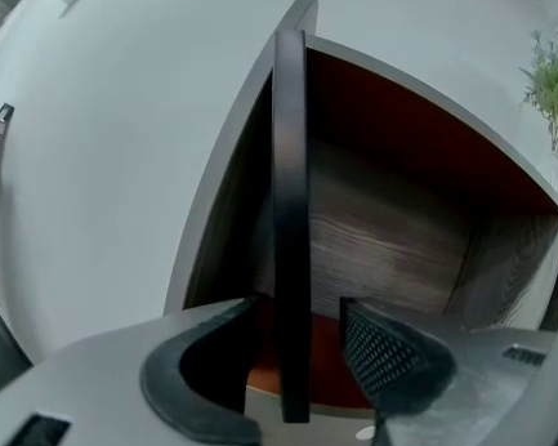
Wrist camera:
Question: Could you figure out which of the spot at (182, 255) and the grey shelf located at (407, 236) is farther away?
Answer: The grey shelf located at (407, 236) is the farther one.

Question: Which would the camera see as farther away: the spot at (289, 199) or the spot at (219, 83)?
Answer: The spot at (219, 83), it's more distant.

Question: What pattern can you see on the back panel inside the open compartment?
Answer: It has a streaky wood-grain pattern.

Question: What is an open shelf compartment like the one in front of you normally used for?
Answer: It is normally used for storing or displaying things.

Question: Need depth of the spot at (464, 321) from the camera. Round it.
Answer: Looks like 18 centimetres.

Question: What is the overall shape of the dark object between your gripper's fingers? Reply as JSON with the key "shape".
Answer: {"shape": "long, thin rectangular bar"}

